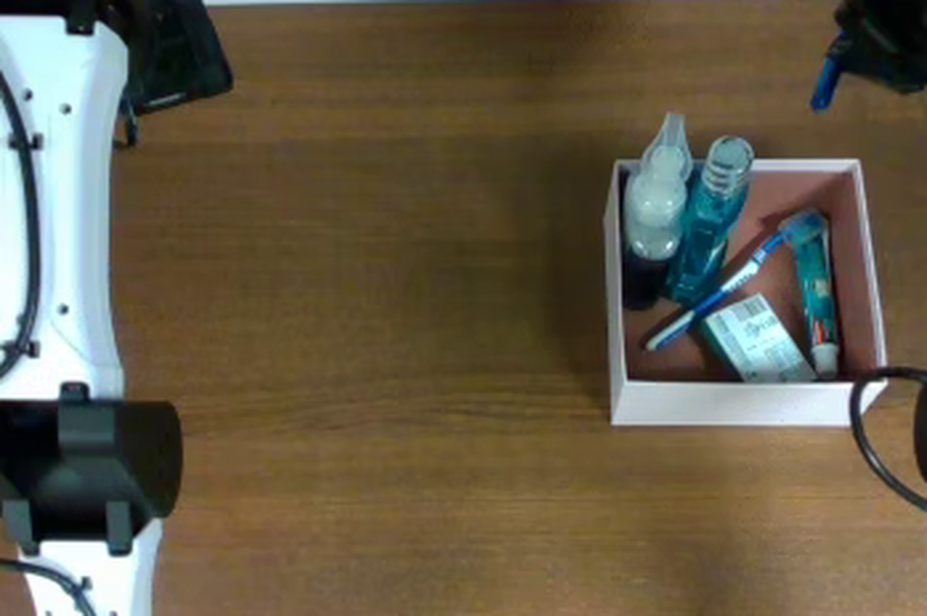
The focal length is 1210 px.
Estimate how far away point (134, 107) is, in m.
0.74
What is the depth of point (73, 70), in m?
0.56
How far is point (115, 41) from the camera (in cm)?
58.3
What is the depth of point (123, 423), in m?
0.56
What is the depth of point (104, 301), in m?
0.59
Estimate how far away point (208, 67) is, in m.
0.78
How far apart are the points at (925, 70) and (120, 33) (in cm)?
44.2
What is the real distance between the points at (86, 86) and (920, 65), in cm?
45.5
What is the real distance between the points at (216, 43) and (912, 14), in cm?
42.4
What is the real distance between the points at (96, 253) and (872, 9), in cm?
44.0
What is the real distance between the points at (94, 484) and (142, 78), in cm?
26.1
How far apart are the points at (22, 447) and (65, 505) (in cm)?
3.6
